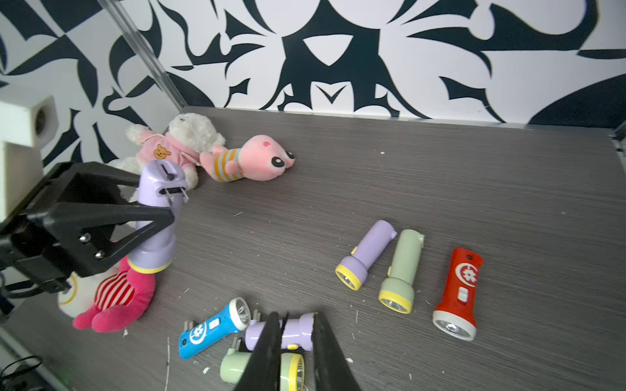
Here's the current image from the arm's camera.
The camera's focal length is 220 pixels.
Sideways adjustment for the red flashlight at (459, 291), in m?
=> Right: 0.214m
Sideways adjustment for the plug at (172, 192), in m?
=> Left: 0.119m
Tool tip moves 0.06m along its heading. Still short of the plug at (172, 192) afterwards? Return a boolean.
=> True
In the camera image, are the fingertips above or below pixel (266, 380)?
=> Above
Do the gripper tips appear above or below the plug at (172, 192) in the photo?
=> Below
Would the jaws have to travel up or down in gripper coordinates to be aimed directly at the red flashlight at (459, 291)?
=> Down
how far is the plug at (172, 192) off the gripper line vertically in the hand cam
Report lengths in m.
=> Up: 0.003m
